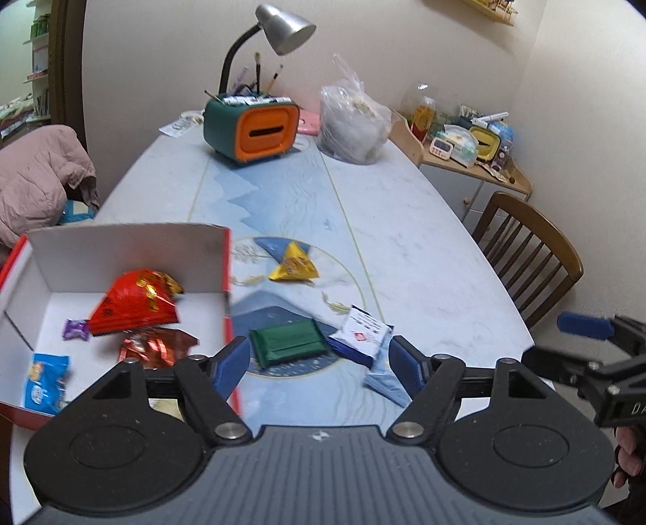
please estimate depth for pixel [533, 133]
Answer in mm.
963 millimetres.

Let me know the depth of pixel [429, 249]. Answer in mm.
556 millimetres.

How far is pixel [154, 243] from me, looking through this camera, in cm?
30.3 centimetres.

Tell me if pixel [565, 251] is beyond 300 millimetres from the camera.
Yes.

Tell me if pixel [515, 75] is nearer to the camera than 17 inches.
No.

